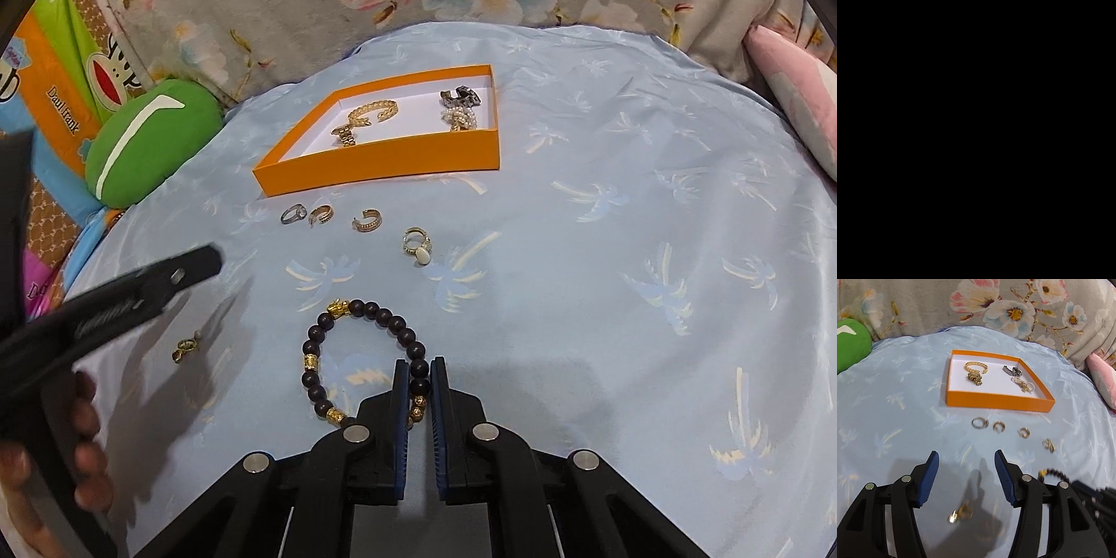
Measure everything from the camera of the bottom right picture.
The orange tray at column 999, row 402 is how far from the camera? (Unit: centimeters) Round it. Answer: I'd say 21 centimeters.
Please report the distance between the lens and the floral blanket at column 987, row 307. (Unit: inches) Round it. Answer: Looks like 15 inches.
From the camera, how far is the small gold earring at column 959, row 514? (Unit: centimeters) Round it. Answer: 11 centimeters or so.
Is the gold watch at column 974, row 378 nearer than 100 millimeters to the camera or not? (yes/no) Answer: No.
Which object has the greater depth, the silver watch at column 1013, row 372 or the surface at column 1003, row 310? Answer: It's the surface at column 1003, row 310.
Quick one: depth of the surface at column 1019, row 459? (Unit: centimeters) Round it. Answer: About 16 centimeters from the camera.
